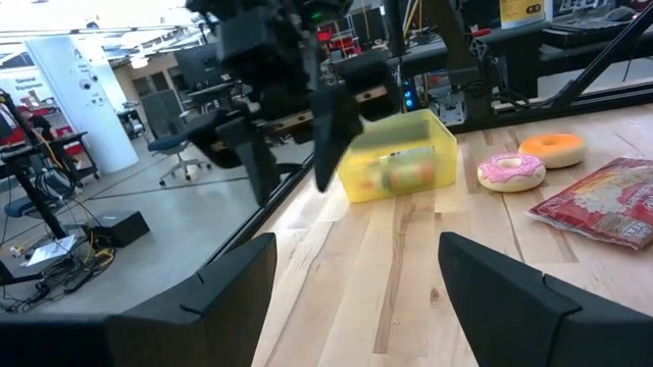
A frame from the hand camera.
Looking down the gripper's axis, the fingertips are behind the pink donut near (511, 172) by 317 millimeters.
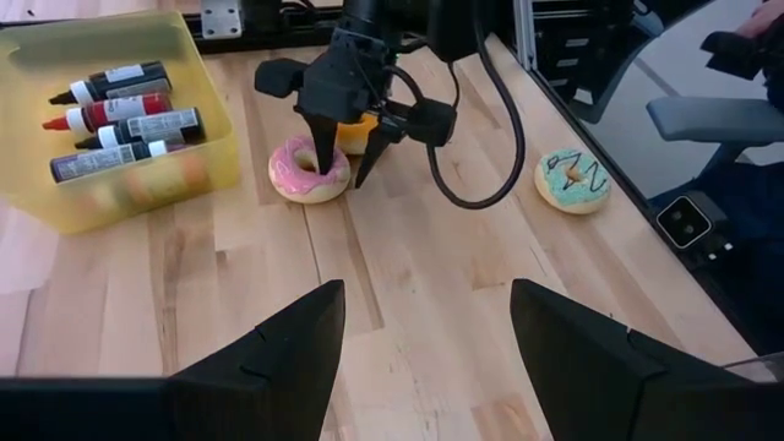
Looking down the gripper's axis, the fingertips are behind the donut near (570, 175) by 322 millimeters.
